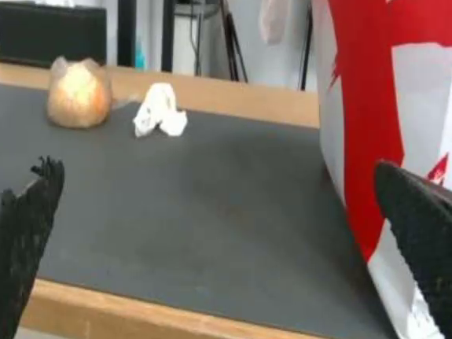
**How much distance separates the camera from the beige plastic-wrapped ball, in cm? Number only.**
49.1

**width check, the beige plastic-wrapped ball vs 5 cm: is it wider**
yes

